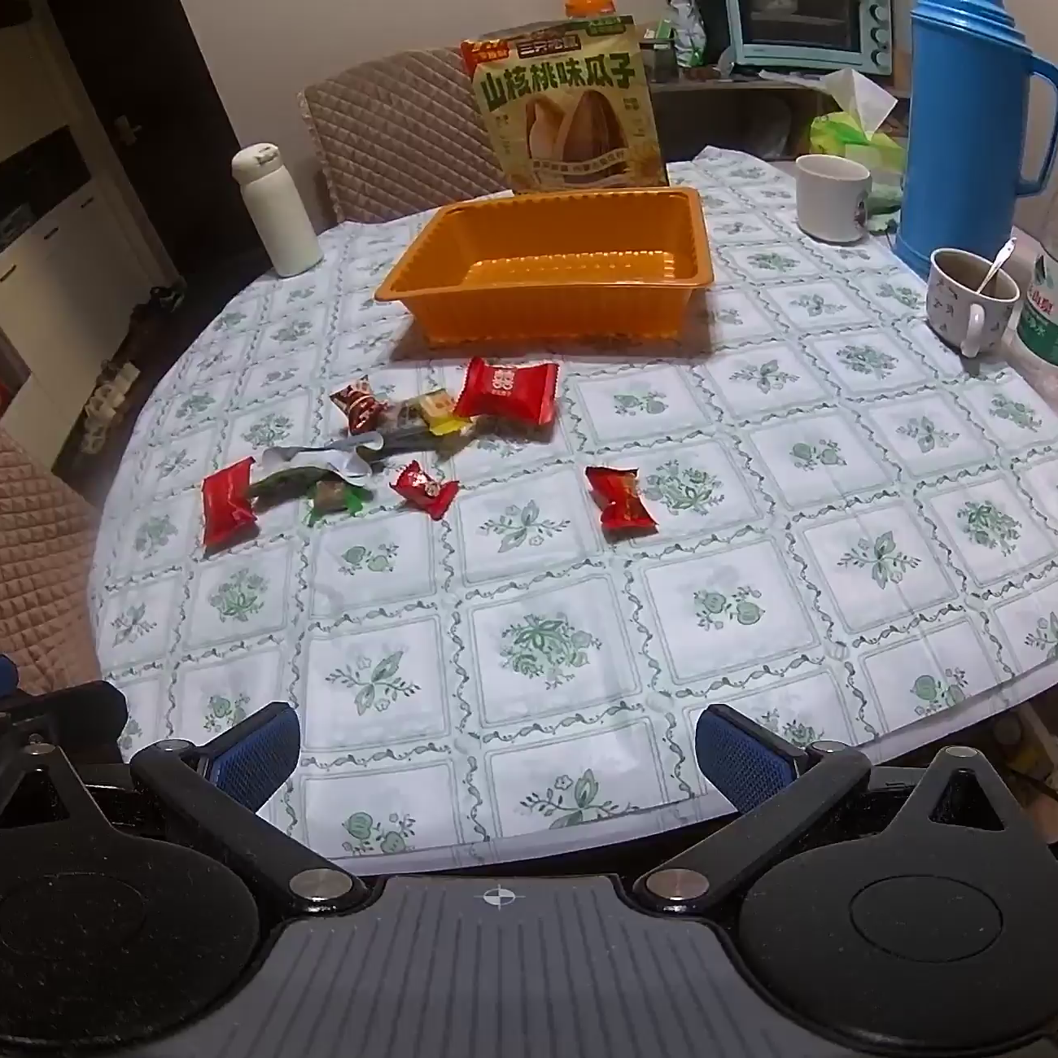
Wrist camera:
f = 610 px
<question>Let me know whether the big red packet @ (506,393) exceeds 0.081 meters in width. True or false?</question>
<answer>False</answer>
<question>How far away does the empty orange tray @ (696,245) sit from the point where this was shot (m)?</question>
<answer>0.433 meters</answer>
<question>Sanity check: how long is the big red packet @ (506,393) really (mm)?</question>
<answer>65 millimeters</answer>
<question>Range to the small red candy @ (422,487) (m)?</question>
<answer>0.398 meters</answer>
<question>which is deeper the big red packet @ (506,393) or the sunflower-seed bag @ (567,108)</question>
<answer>The sunflower-seed bag</answer>
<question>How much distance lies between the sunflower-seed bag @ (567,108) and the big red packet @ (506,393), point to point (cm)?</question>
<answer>40.3 centimeters</answer>
